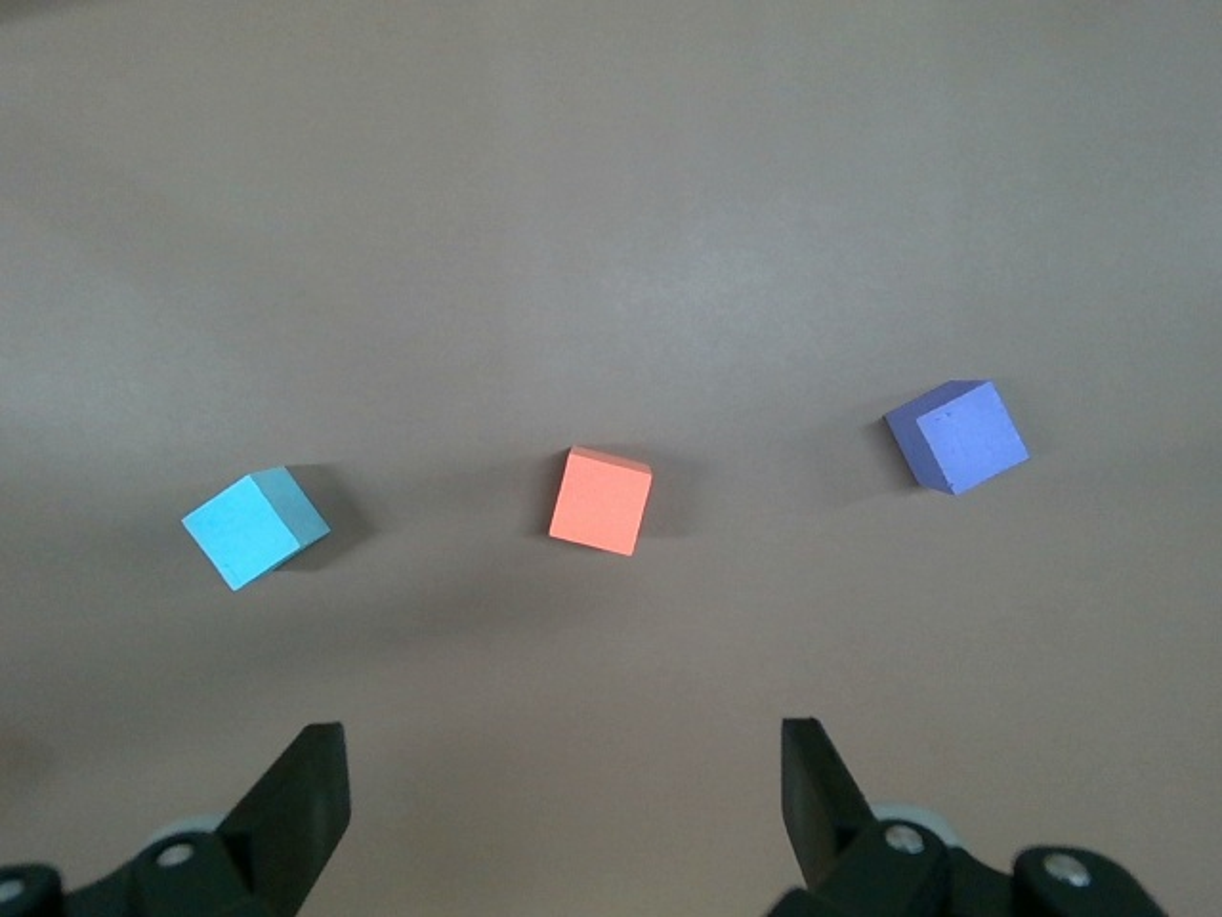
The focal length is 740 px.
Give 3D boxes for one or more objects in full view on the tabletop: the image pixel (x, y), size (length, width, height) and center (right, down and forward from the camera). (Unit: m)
light blue cube: [262, 520], [0.067, 0.062, 0.064], [-0.247, 0.045, 0.532] m
light blue cube: [957, 436], [0.069, 0.068, 0.059], [0.241, -0.018, 0.531] m

